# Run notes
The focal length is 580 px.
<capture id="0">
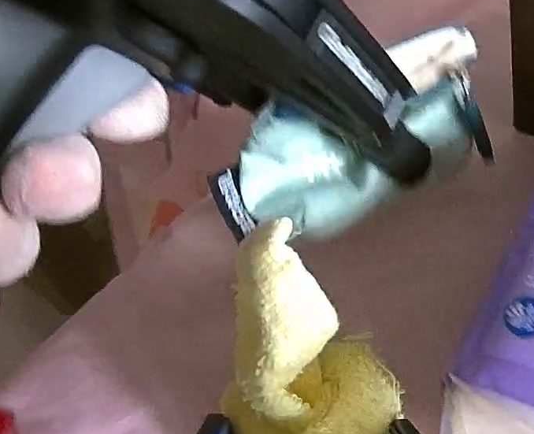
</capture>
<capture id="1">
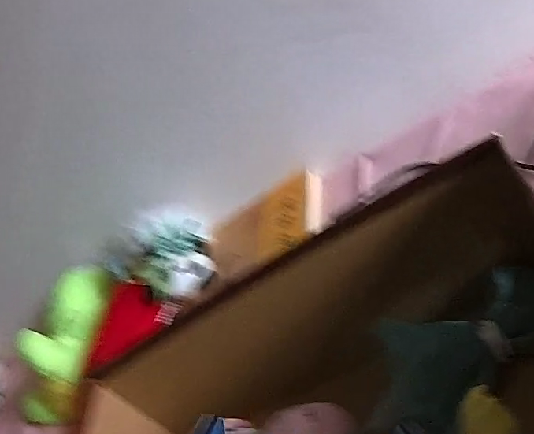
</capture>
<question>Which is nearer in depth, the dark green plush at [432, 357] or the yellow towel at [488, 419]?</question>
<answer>The yellow towel</answer>
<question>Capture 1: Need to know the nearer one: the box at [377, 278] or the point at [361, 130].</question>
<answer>The box at [377, 278]</answer>
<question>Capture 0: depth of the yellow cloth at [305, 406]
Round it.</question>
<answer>12 cm</answer>
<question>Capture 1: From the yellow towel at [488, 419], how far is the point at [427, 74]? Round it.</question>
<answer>39 cm</answer>
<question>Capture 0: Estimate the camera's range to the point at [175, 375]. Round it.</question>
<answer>22 cm</answer>
